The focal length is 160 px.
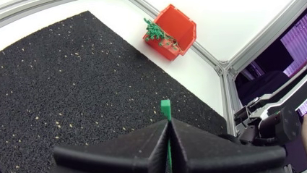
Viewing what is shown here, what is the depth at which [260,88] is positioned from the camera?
918 mm

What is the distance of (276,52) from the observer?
153.0 cm

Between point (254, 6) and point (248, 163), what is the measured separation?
0.823m

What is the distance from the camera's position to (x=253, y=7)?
0.604m

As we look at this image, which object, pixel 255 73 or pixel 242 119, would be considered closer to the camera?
pixel 242 119

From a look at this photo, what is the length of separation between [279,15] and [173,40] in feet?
1.789

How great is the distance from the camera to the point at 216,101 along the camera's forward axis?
23.29 inches

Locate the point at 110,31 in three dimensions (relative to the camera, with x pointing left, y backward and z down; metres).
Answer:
(0.127, -0.450, -0.158)

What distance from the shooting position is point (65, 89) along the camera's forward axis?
0.866 ft

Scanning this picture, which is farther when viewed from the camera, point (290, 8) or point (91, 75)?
point (290, 8)

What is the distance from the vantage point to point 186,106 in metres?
0.440

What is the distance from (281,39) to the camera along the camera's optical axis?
1929 mm

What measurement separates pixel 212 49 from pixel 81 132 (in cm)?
73.9

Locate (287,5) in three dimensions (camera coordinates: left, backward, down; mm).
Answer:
(-641, -519, -389)

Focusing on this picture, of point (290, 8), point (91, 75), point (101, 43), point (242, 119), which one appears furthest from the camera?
point (290, 8)

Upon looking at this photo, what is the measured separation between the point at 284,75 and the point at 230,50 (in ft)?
1.600

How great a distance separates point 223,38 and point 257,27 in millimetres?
193

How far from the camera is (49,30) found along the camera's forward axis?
1.015 feet

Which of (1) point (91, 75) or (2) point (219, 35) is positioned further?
(2) point (219, 35)

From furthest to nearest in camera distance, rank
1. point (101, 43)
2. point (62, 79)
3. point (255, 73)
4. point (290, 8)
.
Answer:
point (255, 73)
point (290, 8)
point (101, 43)
point (62, 79)

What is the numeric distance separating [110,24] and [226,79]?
0.557 metres

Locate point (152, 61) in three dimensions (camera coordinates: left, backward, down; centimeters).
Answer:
(0.3, -50.5, -7.8)

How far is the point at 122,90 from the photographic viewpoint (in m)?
0.345
